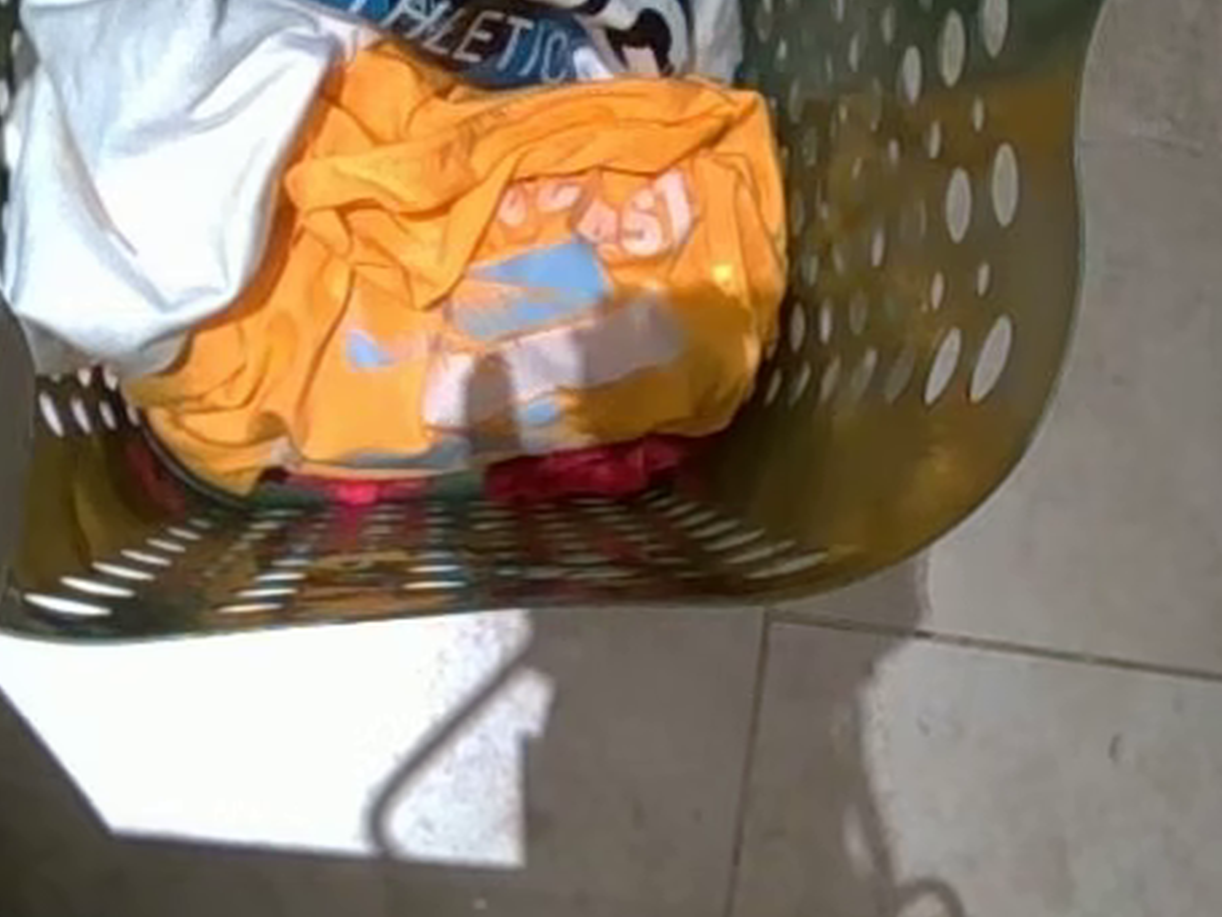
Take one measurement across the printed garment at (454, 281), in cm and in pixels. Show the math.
Real span ≈ 12.0 cm
Opposite edges: (442, 74), (465, 470)
Span in the image = √((465 − 442)² + (470 − 74)²) = 397 px
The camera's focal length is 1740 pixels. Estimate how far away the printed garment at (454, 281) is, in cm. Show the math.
Depth = focal length × real span / span in the image = 1740 × 12.0 / 397 = 52.6 cm
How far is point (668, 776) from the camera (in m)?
0.650
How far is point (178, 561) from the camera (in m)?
0.476
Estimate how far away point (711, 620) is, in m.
0.654
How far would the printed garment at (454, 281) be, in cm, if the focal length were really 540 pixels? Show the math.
Depth = focal length × real span / span in the image = 540 × 12.0 / 397 = 16.3 cm
